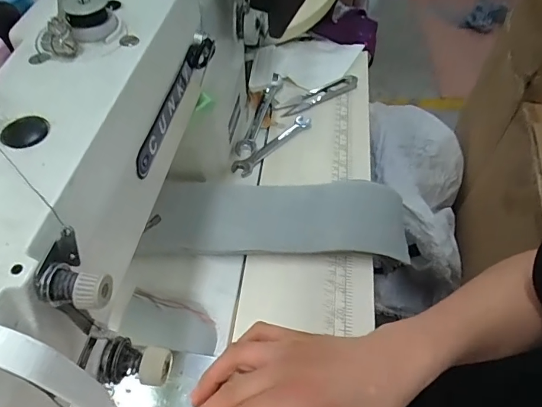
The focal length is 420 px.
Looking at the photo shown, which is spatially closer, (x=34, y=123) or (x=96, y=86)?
(x=34, y=123)

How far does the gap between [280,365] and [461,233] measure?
2.672 ft

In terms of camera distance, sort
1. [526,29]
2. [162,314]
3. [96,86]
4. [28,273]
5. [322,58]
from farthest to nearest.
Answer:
[526,29], [322,58], [162,314], [96,86], [28,273]

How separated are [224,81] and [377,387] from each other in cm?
32.4

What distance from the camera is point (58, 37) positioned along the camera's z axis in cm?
22.2

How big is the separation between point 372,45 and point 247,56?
8.47 inches

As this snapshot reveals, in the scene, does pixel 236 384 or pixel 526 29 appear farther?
pixel 526 29

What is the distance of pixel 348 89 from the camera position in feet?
1.756

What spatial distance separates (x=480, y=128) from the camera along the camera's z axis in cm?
112.5

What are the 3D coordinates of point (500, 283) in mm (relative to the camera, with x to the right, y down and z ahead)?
(201, 69, 368)

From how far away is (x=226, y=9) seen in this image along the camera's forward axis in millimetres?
392

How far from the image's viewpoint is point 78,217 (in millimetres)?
254

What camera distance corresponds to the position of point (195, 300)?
14.77 inches

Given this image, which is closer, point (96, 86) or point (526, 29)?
point (96, 86)

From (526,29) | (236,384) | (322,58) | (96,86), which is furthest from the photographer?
(526,29)

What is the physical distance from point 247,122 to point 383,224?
0.223m

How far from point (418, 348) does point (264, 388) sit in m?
0.113

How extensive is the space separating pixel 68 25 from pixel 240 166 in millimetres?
257

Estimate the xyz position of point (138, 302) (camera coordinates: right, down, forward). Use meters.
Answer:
(-0.118, 0.088, 0.367)

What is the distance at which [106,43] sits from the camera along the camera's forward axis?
0.239 meters

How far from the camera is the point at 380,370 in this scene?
287 mm

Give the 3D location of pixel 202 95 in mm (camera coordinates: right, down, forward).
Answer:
(-56, -88, 337)

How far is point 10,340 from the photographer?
0.115 metres
